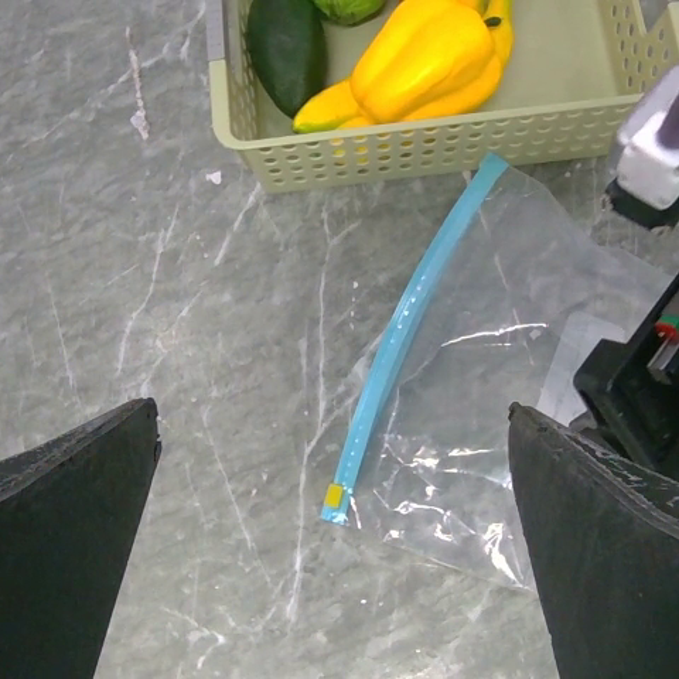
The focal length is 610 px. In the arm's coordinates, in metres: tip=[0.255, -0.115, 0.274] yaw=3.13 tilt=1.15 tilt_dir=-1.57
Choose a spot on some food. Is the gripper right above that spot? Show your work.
Food: pixel (283, 31)
Going straight down, the gripper lands at: (357, 473)
Gap right in the image: about -0.051 m
Gap up in the image: about 0.294 m
Image right, in the arm's axes = (cos(yaw), sin(yaw)) = (cos(3.13), sin(3.13)) = (-1.000, 0.012)
Image up, in the arm's axes = (-sin(yaw), cos(yaw)) = (-0.012, -1.000)
Move = gap right * image right + gap up * image up = -0.051 * (-1.000, 0.012) + 0.294 * (-0.012, -1.000) = (0.047, -0.295) m
New position = tip + move = (0.255, -0.115) + (0.047, -0.295) = (0.302, -0.410) m
Length of the move = sqrt(0.047^2 + (-0.295)^2) = 0.299 m
Lined up (within 0.02 m)? 0.299 >= 0.02, so no
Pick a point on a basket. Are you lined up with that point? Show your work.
Basket: pixel (587, 60)
Going straight down, the gripper lands at: (357, 473)
Gap right in the image: about 0.171 m
Gap up in the image: about 0.304 m
Image right, in the arm's axes = (cos(yaw), sin(yaw)) = (cos(3.13), sin(3.13)) = (-1.000, 0.012)
Image up, in the arm's axes = (-sin(yaw), cos(yaw)) = (-0.012, -1.000)
Move = gap right * image right + gap up * image up = 0.171 * (-1.000, 0.012) + 0.304 * (-0.012, -1.000) = (-0.175, -0.302) m
New position = tip + move = (0.255, -0.115) + (-0.175, -0.302) = (0.080, -0.417) m
Length of the move = sqrt((-0.175)^2 + (-0.302)^2) = 0.349 m
Lined up (within 0.02 m)? 0.349 >= 0.02, so no
